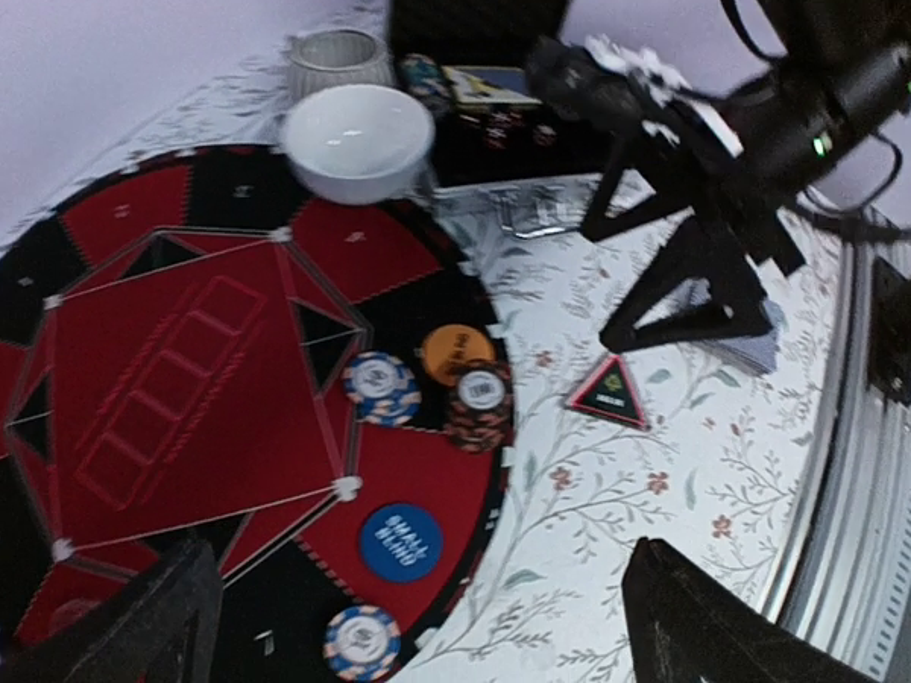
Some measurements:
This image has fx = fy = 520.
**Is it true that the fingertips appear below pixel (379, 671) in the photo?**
no

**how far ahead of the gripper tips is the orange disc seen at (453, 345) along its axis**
25.4 cm

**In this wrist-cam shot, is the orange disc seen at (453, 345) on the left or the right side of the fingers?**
right

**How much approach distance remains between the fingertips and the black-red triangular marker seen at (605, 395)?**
22.8 cm

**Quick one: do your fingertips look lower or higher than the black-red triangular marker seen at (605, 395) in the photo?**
lower

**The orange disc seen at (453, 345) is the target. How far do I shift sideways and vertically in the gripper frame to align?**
2.1 cm to the right, then 8.9 cm down

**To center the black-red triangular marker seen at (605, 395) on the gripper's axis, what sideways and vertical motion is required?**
13.0 cm to the right, then 11.7 cm down

